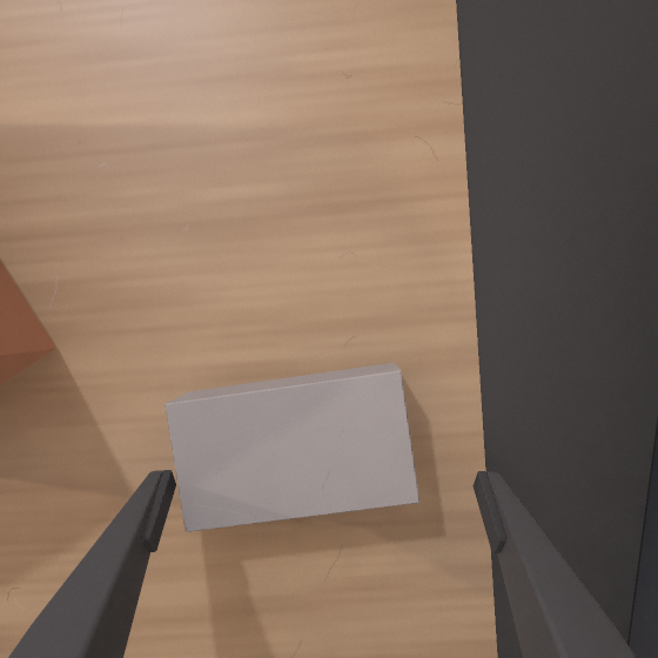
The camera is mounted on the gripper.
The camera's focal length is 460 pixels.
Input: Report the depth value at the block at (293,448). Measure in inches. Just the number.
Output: 4.7
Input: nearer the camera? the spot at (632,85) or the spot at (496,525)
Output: spot at (496,525)
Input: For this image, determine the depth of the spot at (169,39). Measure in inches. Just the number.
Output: 5.3
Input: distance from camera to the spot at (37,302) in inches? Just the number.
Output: 5.5
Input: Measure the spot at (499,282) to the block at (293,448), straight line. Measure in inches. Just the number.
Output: 3.0
